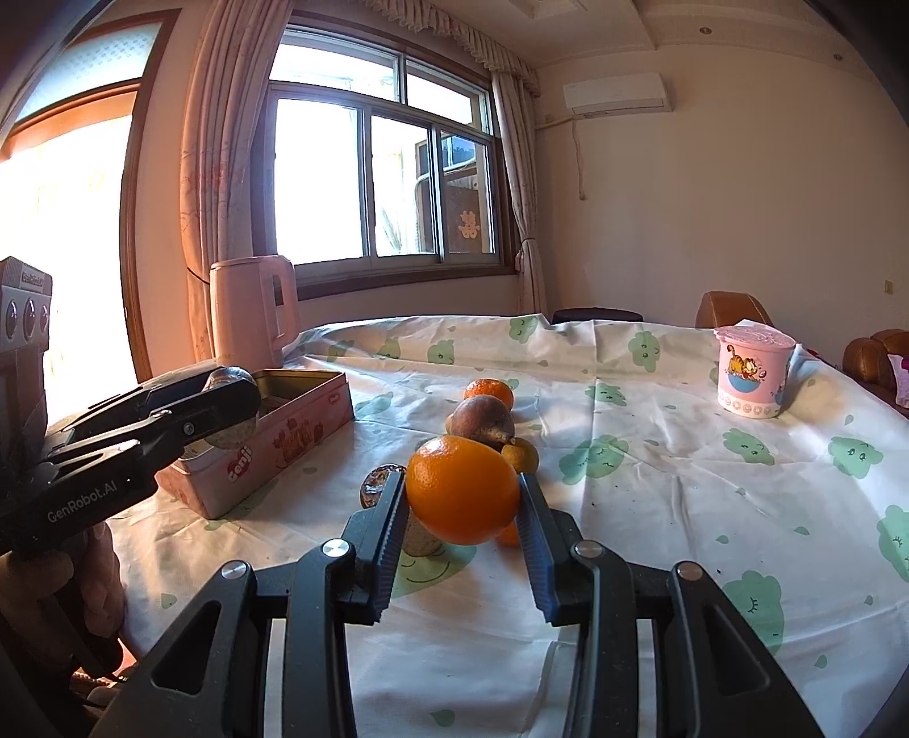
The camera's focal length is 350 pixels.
Query: How far from the camera would you say the pink cup is?
Result: 250 mm
Query: Please work out how wide the orange near (x=462, y=487) is.
Result: 32 mm
Query: Next: the orange near (x=462, y=487) or the large brown fruit near (x=481, y=419), which is closer to the camera?
Result: the orange
